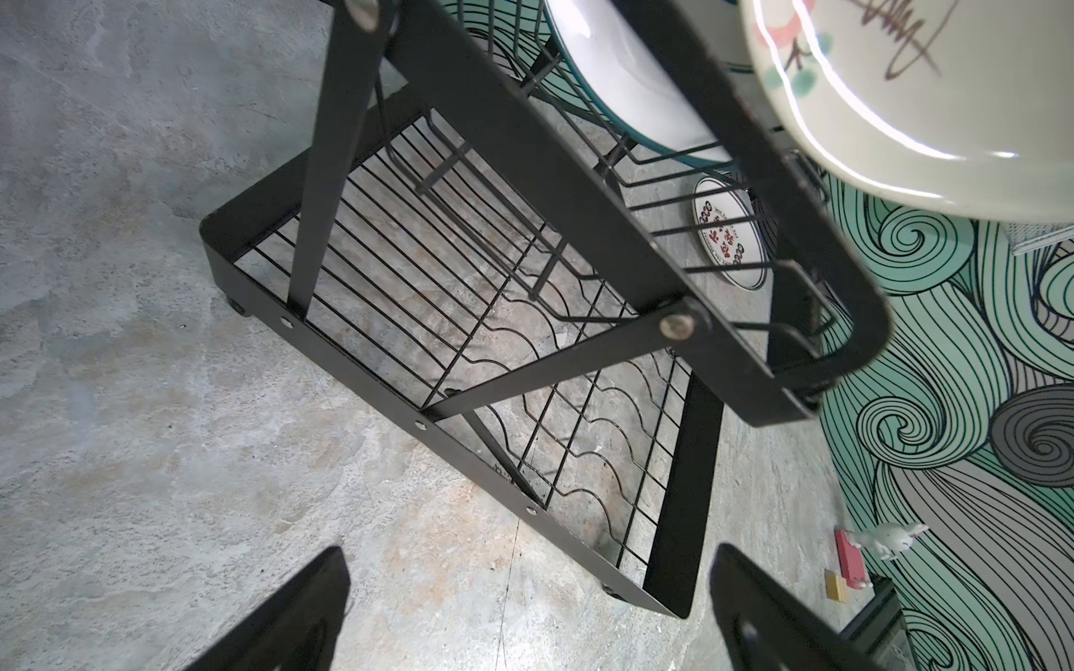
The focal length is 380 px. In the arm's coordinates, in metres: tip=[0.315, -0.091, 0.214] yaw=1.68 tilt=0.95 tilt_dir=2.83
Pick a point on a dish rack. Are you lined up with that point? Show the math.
Dish rack: pixel (467, 253)
Going straight down, the gripper lands at: (374, 525)
Error right in the image ≈ 0.051 m
Error up in the image ≈ 0.219 m
Image right, in the arm's axes = (cos(yaw), sin(yaw)) = (cos(1.68), sin(1.68)) = (-0.109, 0.994)
Image up, in the arm's axes = (-sin(yaw), cos(yaw)) = (-0.994, -0.109)
Move = error right × image right + error up × image up = 0.051 × (-0.109, 0.994) + 0.219 × (-0.994, -0.109) = (-0.223, 0.027) m
Target = tip + move = (0.315, -0.091) + (-0.223, 0.027) = (0.092, -0.064) m
Length of the move = √((-0.223)² + 0.027²) = 0.225 m
Lined up (within 0.02 m)? 0.225 ≥ 0.02, so no
